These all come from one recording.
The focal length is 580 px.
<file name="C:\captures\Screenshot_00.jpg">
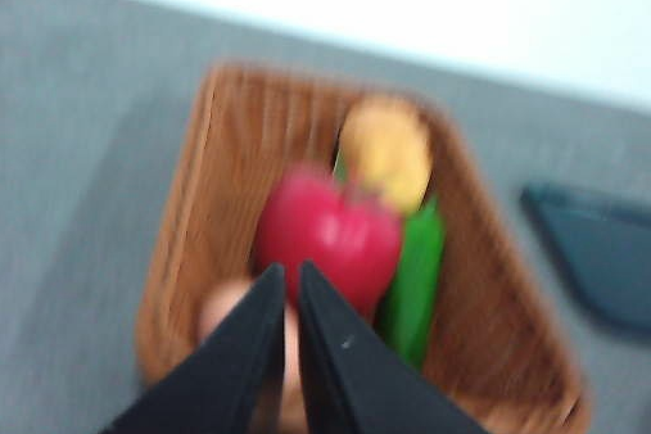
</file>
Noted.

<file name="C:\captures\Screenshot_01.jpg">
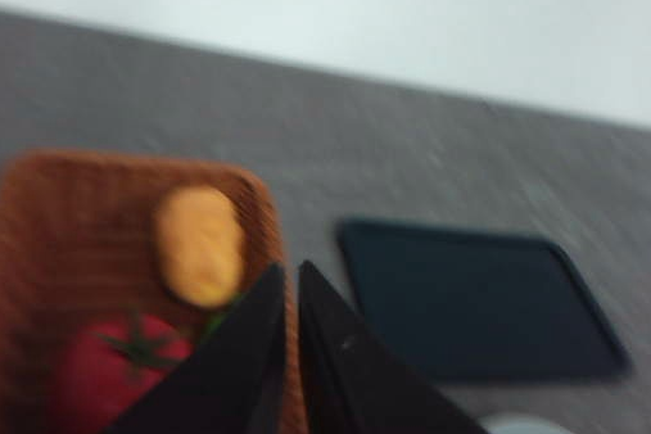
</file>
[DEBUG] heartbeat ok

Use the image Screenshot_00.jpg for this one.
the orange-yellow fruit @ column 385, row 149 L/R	right
